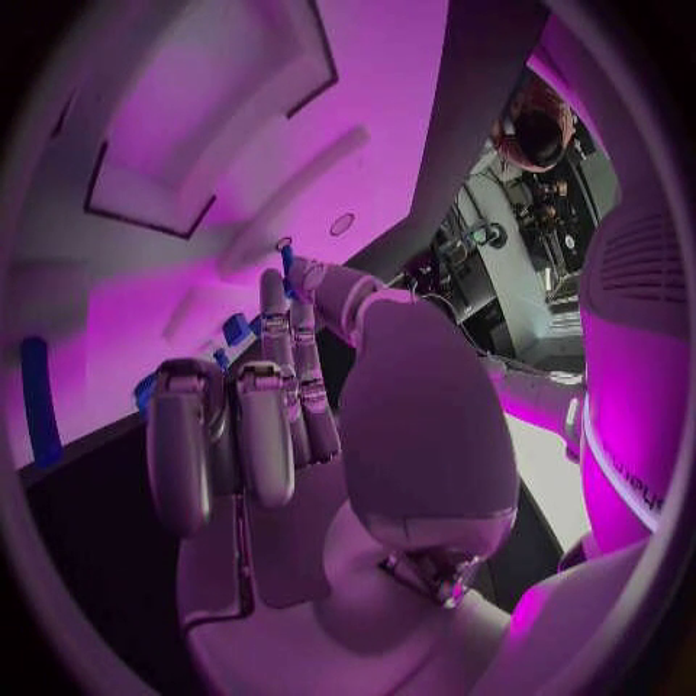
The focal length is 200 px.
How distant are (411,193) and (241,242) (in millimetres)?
173

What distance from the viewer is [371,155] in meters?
0.100

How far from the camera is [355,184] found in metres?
0.118

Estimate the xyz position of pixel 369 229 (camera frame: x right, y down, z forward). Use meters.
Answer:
(0.028, -0.102, 0.198)

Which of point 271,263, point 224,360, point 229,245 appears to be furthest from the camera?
point 224,360

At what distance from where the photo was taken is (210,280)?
4.24 inches

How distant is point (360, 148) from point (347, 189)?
28mm

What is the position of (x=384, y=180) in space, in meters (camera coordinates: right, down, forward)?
(0.033, -0.106, 0.132)

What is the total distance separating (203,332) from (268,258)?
0.088 metres

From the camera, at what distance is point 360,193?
13.0cm

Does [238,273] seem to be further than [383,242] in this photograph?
No

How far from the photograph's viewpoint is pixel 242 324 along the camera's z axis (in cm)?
16.4

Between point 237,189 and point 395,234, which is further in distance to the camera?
point 395,234

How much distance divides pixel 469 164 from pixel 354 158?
0.657 ft

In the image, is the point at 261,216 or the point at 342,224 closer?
the point at 261,216

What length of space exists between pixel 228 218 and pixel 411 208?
0.211 meters

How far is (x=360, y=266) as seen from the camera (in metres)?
0.298

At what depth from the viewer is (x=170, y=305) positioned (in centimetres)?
9.5

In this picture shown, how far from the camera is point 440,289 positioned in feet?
1.849

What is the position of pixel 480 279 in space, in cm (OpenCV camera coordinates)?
(104.7, -41.3, 124.1)

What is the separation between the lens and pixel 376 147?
95 millimetres

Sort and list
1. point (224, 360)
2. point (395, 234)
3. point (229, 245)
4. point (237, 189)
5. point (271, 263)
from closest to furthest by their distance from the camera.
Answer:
point (237, 189) → point (229, 245) → point (271, 263) → point (224, 360) → point (395, 234)

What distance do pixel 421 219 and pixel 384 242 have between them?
71mm
